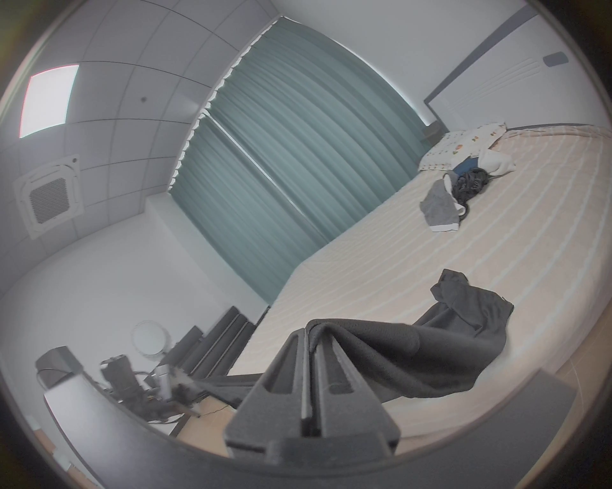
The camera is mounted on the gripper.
the surface at 309,203 camera range: 1.91 metres.
the surface at 334,244 camera range: 1.51 metres.
the surface at 365,129 camera range: 1.42 metres.
the surface at 241,249 camera range: 2.50 metres.
the surface at 189,181 camera range: 2.25 metres.
the surface at 379,144 camera range: 1.44 metres.
